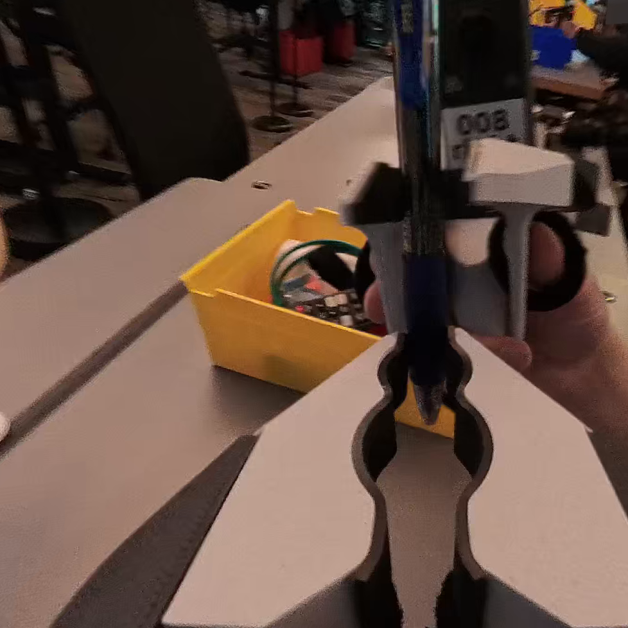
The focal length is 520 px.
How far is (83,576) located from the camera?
0.372 m

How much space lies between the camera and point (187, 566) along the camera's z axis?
74 mm

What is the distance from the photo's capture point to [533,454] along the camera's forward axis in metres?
0.081

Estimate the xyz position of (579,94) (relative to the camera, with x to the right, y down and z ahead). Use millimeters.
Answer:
(912, -737, 1693)

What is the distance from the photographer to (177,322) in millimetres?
619

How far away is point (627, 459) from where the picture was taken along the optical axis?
0.076 meters

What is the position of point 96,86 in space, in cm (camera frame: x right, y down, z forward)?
(-31.9, -35.0, 98.8)

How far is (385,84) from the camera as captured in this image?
185.2 cm

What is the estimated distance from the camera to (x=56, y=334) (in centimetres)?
59.5

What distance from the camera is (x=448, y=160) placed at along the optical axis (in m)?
0.257

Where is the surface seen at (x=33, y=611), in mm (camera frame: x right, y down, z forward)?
(-170, 191, 353)

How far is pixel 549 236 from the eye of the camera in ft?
0.621
